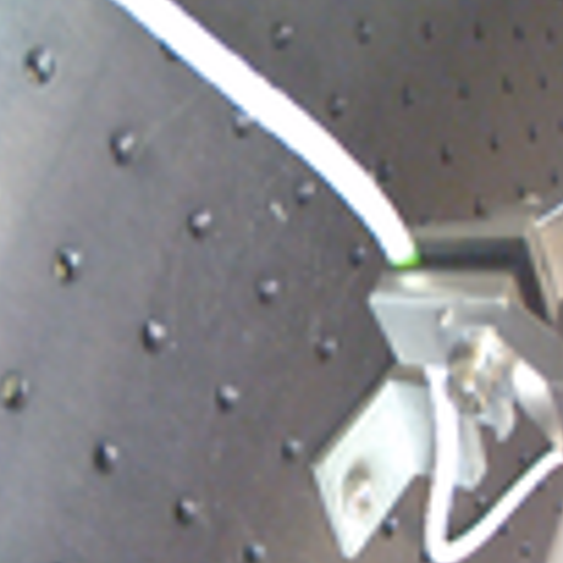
Estimate the camera's range to the spot at (300, 184).
(A) 502 millimetres (B) 294 millimetres (C) 172 millimetres
(C)

Give the depth of the spot at (405, 195) relative to the camera.
(A) 198 millimetres (B) 310 millimetres (C) 126 millimetres (D) 80 millimetres
(A)

Judging by depth only, is the spot at (411, 162) nearer to the viewer than the spot at (488, 91)?
(A) Yes (B) No
(A)

The spot at (433, 416) or the spot at (527, 129), which one's closer?
(A) the spot at (527, 129) (B) the spot at (433, 416)
(B)

Let me know the depth of the spot at (333, 405).
(A) 93 millimetres (B) 177 millimetres
(B)

The spot at (527, 129) to the spot at (405, 195), how far?
(A) 95 millimetres (B) 325 millimetres (C) 176 millimetres
(A)

